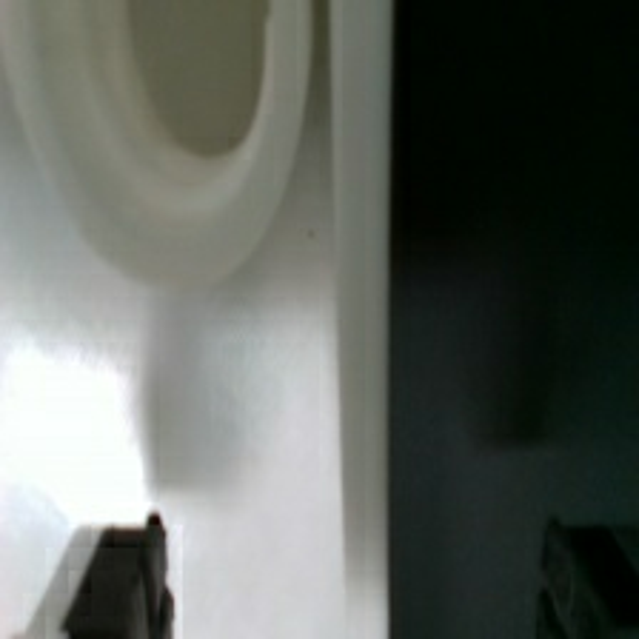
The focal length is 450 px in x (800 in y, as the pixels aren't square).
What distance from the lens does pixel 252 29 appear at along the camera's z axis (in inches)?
3.40

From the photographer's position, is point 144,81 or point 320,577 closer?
point 144,81

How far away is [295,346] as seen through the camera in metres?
0.100

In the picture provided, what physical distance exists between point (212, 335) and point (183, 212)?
0.056 ft

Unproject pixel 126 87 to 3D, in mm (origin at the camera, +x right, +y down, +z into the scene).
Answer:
(-38, -25, 88)

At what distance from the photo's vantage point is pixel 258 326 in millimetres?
99

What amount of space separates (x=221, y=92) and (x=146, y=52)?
0.015 metres

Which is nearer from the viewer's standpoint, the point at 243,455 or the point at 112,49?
the point at 112,49

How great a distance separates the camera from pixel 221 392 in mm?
103

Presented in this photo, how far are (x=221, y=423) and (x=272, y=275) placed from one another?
0.080 feet

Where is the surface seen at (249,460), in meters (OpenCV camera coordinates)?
(-0.018, 0.020, 0.107)

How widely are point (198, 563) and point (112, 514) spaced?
22 millimetres

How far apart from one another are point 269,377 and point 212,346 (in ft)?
0.043

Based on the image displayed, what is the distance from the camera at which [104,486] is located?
10.8 cm

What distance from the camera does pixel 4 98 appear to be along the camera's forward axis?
89mm

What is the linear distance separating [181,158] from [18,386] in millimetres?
50

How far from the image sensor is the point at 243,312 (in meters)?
0.099

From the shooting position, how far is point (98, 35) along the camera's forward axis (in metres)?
0.085

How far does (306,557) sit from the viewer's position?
11.2cm

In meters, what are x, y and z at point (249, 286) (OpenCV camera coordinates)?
(-0.016, -0.003, 0.097)

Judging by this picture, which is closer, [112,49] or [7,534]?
[112,49]
